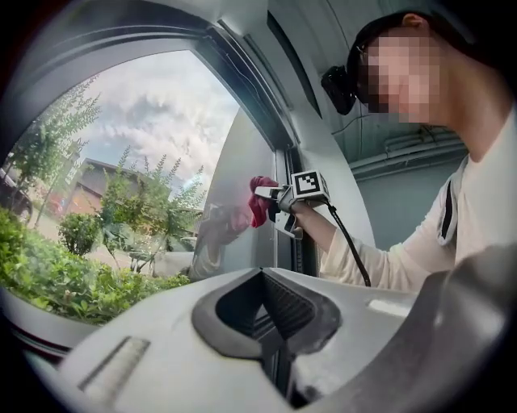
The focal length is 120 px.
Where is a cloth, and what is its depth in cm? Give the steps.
Pixel: (259, 207)
Endpoints: (249, 198), (270, 205)
Size in pixels = √((270 - 249)² + (205 - 198)²) = 22 px
Actual size ≈ 6.7 cm
Depth = focal length × actual size / size in pixels = 120 × 6.7 / 22 = 36.5 cm
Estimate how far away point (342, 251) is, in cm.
23.4
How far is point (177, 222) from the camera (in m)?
1.904
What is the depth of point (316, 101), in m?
1.019
